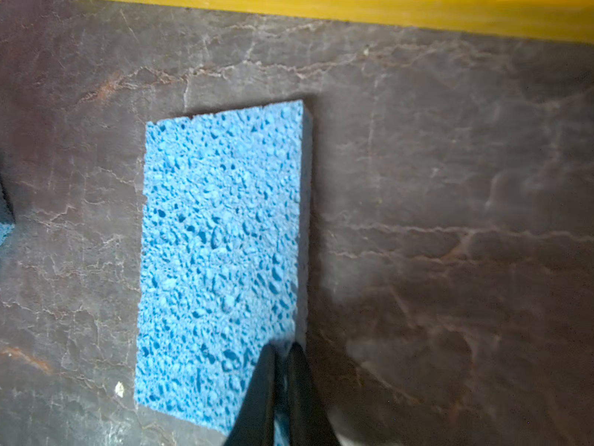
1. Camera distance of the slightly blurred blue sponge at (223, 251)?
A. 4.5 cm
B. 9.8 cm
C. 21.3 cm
B.
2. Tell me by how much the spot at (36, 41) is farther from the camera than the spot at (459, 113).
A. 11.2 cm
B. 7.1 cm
B.
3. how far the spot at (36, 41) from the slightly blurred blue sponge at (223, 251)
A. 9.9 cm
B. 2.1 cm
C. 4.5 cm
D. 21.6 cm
D.
